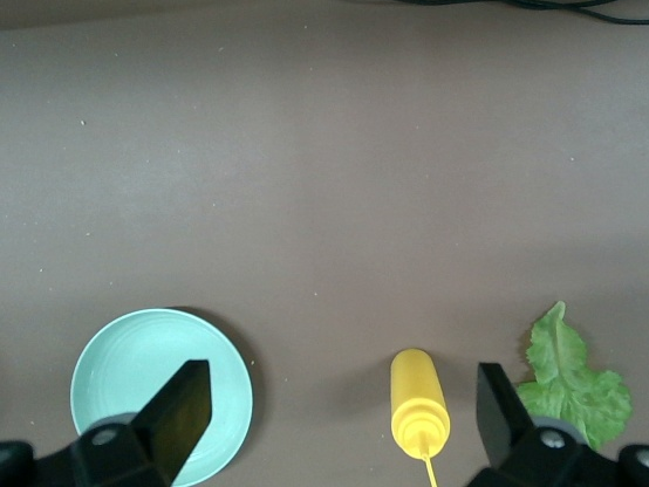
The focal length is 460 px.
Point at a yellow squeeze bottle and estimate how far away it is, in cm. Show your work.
Pixel: (419, 422)
Opposite edges: (391, 417), (448, 417)
Size in pixels = 448 − 391 = 57 px
Physical size ≈ 4.6 cm
Depth = focal length × physical size ÷ size in pixels = 460 × 4.6 ÷ 57 = 37.1 cm
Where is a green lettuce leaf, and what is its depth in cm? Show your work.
Pixel: (576, 393)
Opposite edges: (531, 338), (609, 440)
Size in pixels = √((609 − 531)² + (440 − 338)²) = 128 px
Physical size ≈ 13.9 cm
Depth = focal length × physical size ÷ size in pixels = 460 × 13.9 ÷ 128 = 50.0 cm
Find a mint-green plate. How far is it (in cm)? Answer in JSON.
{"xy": [136, 352], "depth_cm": 50.4}
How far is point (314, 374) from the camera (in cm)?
50.6
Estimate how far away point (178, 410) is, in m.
0.12
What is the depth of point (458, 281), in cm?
49.9
